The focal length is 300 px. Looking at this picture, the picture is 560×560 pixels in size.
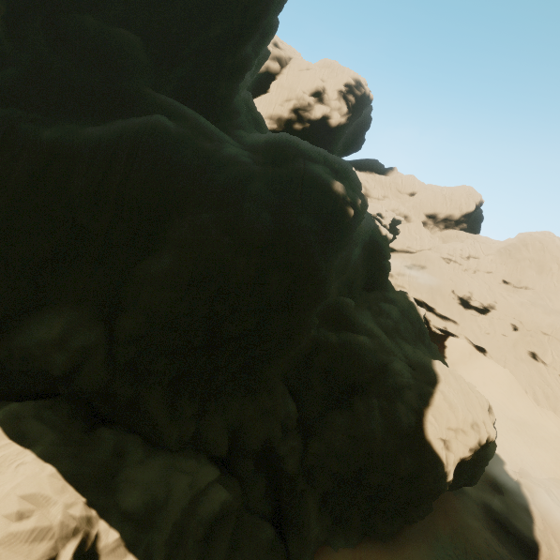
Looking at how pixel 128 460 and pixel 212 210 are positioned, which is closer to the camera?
pixel 128 460

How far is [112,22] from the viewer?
21290 millimetres

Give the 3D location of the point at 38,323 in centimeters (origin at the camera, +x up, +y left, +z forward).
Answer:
(-242, 1372, 1704)

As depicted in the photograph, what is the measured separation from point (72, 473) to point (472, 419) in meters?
25.5

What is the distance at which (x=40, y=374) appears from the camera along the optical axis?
1612 cm

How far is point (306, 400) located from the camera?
26248 millimetres

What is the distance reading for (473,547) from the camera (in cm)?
2536

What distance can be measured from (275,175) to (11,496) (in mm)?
21361

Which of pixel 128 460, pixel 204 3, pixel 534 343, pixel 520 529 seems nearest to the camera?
pixel 128 460

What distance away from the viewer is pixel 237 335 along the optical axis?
62.7 ft

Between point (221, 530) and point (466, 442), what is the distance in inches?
698

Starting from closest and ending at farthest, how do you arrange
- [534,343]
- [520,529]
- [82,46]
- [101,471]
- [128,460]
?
1. [101,471]
2. [128,460]
3. [82,46]
4. [520,529]
5. [534,343]

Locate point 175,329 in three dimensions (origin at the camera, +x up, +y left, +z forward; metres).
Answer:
(-2.94, 6.24, 18.01)

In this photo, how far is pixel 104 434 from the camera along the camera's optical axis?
55.6 feet

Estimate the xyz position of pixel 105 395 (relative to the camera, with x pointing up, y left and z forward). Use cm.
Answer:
(-685, 1044, 1806)

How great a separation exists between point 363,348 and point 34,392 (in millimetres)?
23573

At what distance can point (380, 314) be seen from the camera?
36.0m

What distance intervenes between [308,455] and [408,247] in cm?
5648

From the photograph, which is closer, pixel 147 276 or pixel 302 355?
pixel 147 276

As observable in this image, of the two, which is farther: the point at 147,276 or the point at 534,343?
the point at 534,343

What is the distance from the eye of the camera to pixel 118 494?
14.4 m

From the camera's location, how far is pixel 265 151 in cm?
2457

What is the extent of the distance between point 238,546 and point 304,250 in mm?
17914
